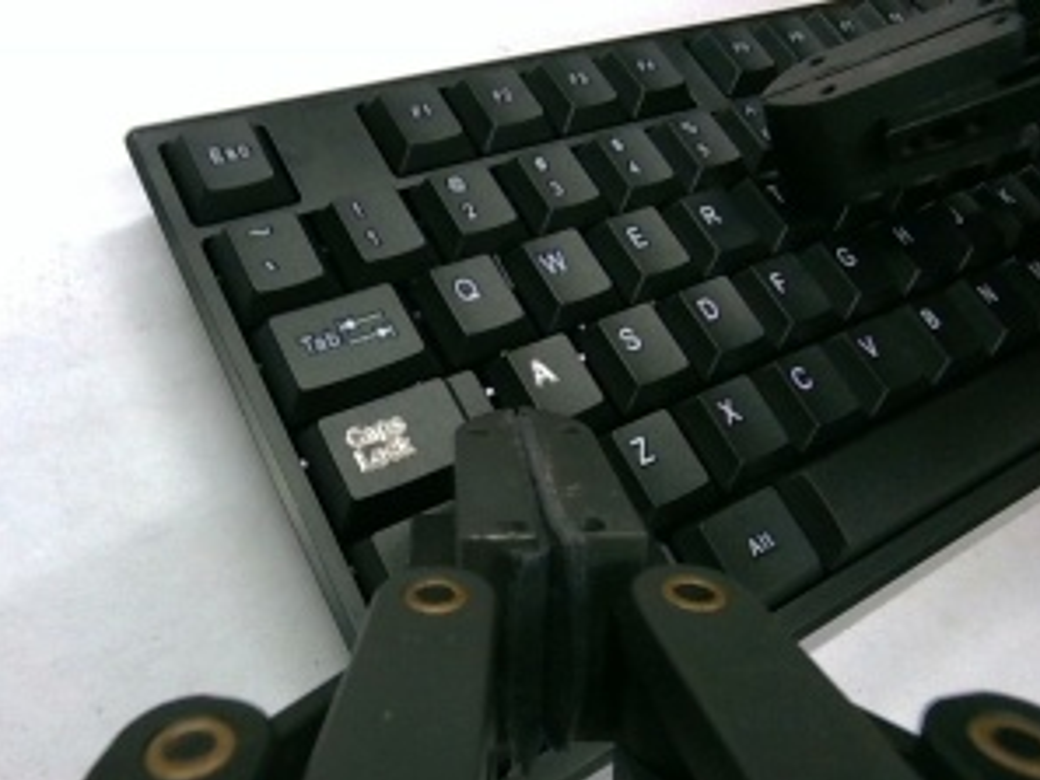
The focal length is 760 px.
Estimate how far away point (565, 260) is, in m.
0.13
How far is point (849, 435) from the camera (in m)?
0.14
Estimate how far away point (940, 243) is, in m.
0.16
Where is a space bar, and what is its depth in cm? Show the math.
Location: (936, 449)
Edges: (971, 384), (1015, 459)
Size in pixels = √((1015 − 971)² + (459 − 384)²) = 87 px
True size ≈ 1.6 cm
Distance from the camera = focal length × true size / size in pixels = 760 × 1.6 / 87 = 14.0 cm
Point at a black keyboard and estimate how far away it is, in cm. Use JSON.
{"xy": [502, 236], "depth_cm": 13.5}
